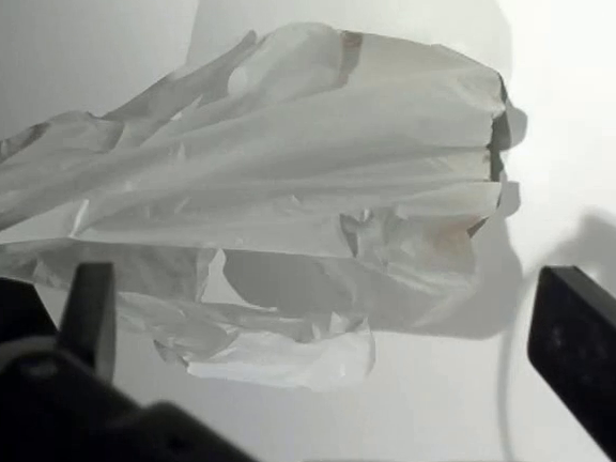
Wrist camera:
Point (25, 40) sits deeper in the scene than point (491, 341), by 0.198 m.
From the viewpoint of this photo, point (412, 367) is 0.678 m away.
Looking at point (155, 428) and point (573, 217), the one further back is point (573, 217).
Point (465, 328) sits 0.630 m from the camera.
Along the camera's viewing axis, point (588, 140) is 0.527 m out.
